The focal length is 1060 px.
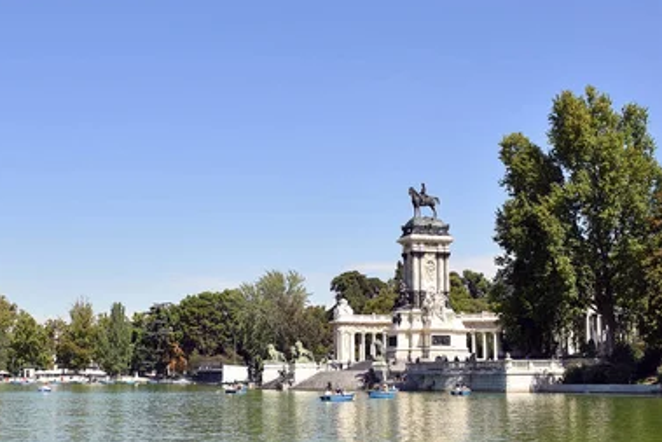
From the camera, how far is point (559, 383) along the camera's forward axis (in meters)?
64.5

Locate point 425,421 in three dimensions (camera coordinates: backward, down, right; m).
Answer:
(-39.30, 7.41, 3.48)

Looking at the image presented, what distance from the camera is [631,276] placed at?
6208 centimetres

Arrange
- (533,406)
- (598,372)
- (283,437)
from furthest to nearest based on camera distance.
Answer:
(598,372) → (533,406) → (283,437)

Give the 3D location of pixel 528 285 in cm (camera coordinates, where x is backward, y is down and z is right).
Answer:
(-6726, 407, 1244)

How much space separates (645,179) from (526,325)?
1308cm

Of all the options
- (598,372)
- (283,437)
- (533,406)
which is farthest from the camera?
(598,372)

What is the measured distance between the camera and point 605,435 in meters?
31.8

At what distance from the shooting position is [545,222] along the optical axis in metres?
64.2

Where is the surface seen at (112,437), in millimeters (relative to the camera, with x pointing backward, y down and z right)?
(-35057, 7153, -7212)

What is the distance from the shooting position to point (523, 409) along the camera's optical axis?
46.1m

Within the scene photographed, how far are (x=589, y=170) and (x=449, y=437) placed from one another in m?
37.8

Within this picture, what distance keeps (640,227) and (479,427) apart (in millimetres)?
32430

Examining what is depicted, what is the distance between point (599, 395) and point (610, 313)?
10887mm

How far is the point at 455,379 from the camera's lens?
69.1m

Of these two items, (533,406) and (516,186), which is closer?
(533,406)

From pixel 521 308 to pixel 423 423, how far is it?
3104 cm

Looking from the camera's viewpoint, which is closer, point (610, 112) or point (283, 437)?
point (283, 437)

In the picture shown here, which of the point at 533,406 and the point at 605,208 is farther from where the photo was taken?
the point at 605,208

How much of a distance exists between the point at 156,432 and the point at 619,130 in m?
43.3

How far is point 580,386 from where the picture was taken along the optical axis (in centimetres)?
6234

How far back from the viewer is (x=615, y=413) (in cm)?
4172

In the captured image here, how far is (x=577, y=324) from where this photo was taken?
227 ft
